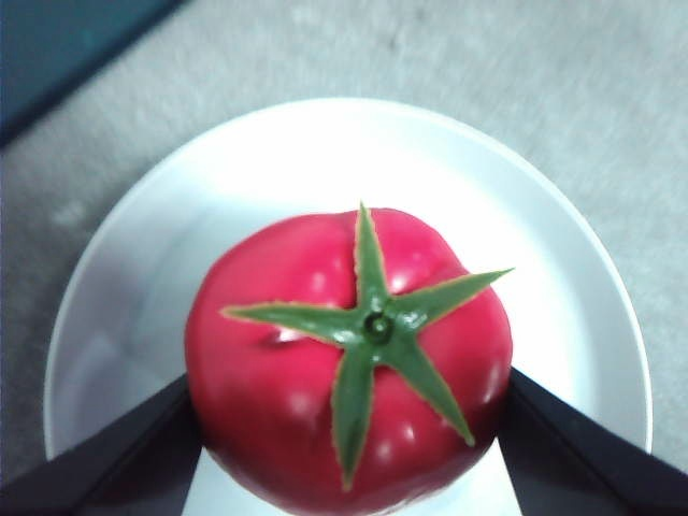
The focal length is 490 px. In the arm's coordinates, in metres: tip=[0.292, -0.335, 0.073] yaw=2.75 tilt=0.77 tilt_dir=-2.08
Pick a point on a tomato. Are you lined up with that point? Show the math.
Tomato: pixel (344, 366)
Spot straight below the gripper: (356, 375)
Error right in the image ≈ -0.006 m
Error up in the image ≈ -0.002 m
Image right, in the arm's axes = (cos(yaw), sin(yaw)) = (cos(2.75), sin(2.75)) = (-0.924, 0.382)
Image up, in the arm's axes = (-sin(yaw), cos(yaw)) = (-0.382, -0.924)
Move = error right × image right + error up × image up = -0.006 × (-0.924, 0.382) + (-0.002) × (-0.382, -0.924) = (0.006, 0.000) m
New position = tip + move = (0.292, -0.335) + (0.006, 0.000) = (0.298, -0.335) m
Length of the move = √(0.006² + 0.000²) = 0.006 m
Lined up (within 0.02 m)? 0.006 < 0.02, so yes
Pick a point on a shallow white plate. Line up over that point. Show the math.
Shallow white plate: pixel (323, 161)
Spot straight below the gripper: (356, 375)
Error right in the image ≈ -0.009 m
Error up in the image ≈ 0.086 m
Image right, in the arm's axes = (cos(yaw), sin(yaw)) = (cos(2.75), sin(2.75)) = (-0.924, 0.382)
Image up, in the arm's axes = (-sin(yaw), cos(yaw)) = (-0.382, -0.924)
Move = error right × image right + error up × image up = -0.009 × (-0.924, 0.382) + 0.086 × (-0.382, -0.924) = (-0.025, -0.083) m
New position = tip + move = (0.292, -0.335) + (-0.025, -0.083) = (0.267, -0.418) m
Length of the move = √((-0.025)² + (-0.083)²) = 0.087 m
Already lined up (within 0.02 m)? 0.087 ≥ 0.02, so no
